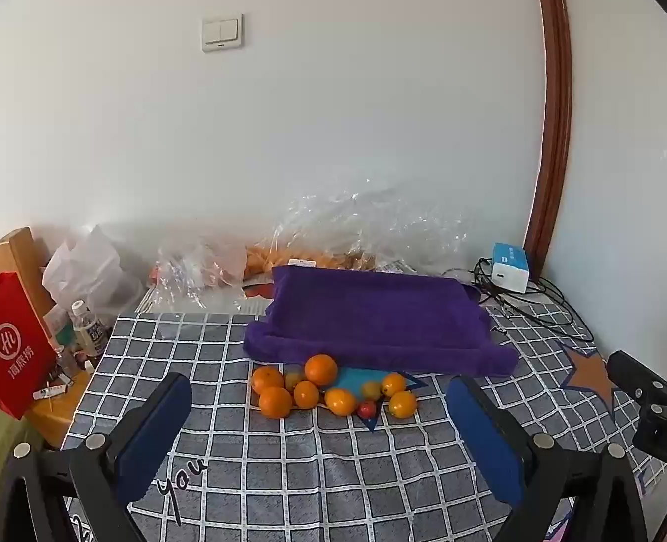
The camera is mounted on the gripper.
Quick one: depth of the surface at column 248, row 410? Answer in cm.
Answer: 33.5 centimeters.
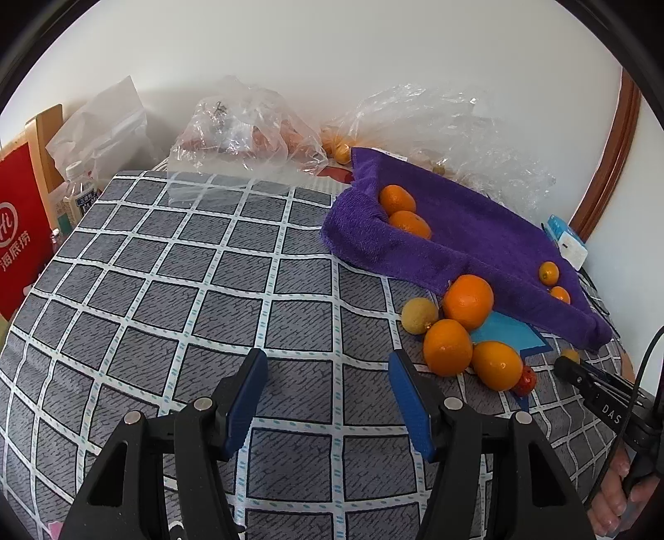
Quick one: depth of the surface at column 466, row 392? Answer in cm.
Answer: 13.8 centimeters.
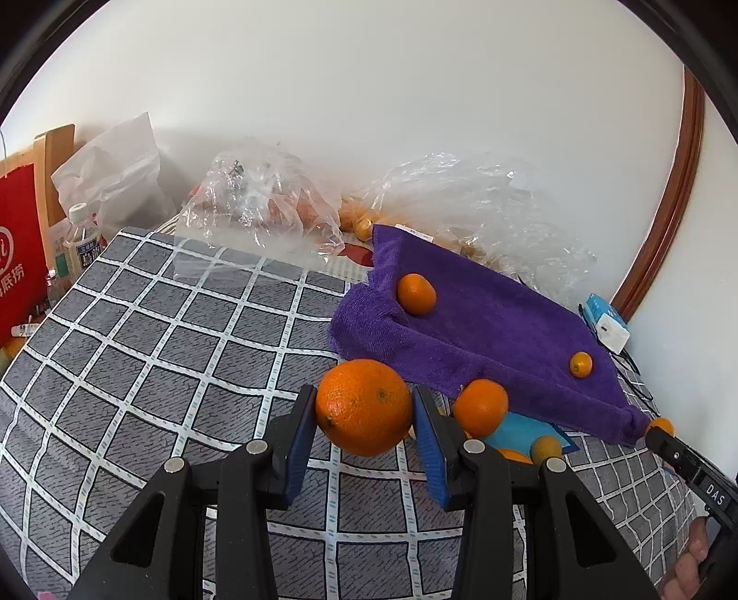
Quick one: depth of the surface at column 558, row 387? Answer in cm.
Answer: 19.9 centimeters.
